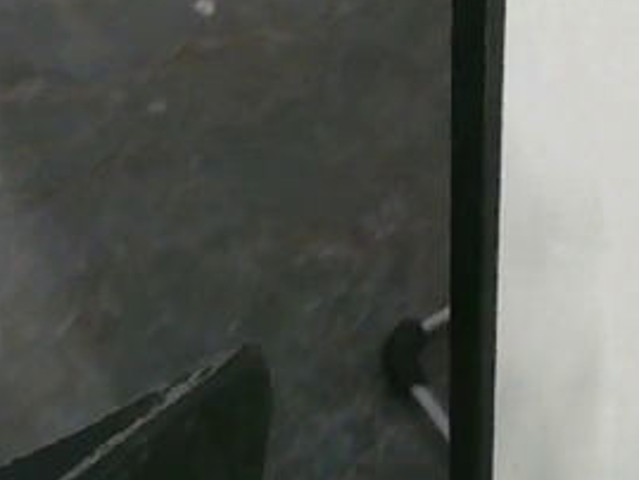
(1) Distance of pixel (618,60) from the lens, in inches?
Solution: 6.4 in
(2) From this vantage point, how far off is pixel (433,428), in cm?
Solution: 33.2 cm
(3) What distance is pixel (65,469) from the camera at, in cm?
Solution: 10.9 cm
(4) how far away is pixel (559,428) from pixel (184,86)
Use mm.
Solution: 215 mm
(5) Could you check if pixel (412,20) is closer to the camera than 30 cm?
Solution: Nope
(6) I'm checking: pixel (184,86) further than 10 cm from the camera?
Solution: Yep
